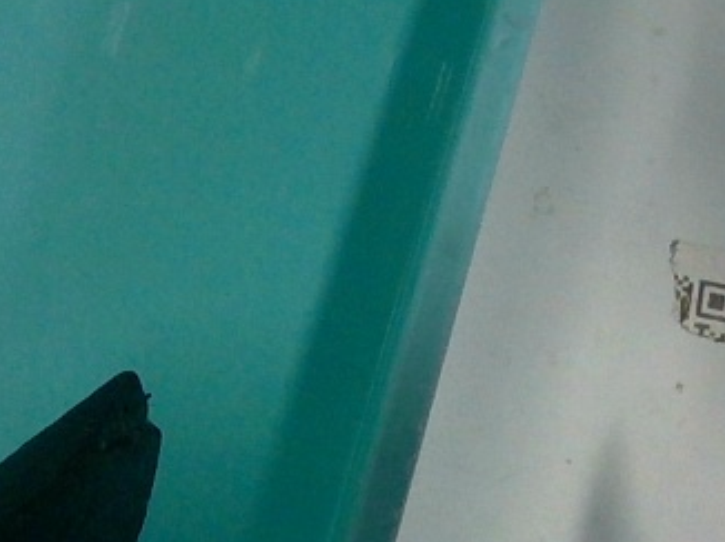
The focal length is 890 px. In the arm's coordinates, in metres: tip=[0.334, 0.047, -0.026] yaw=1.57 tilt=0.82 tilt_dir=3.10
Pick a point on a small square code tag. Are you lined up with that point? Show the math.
Small square code tag: at (710, 296)
Where the gripper would land if lowered vertically: (474, 430)
Offset right in the image ≈ 0.048 m
Offset up in the image ≈ 0.027 m
Image right, in the arm's axes = (cos(yaw), sin(yaw)) = (cos(1.57), sin(1.57)) = (0.001, 1.000)
Image up, in the arm's axes = (-sin(yaw), cos(yaw)) = (-1.000, 0.001)
Move = offset right × image right + offset up × image up = 0.048 × (0.001, 1.000) + 0.027 × (-1.000, 0.001) = (-0.027, 0.048) m
Target = tip + move = (0.334, 0.047) + (-0.027, 0.048) = (0.307, 0.095) m
Length of the move = √((-0.027)² + 0.048²) = 0.055 m
Lined up (within 0.02 m)? 0.055 ≥ 0.02, so no
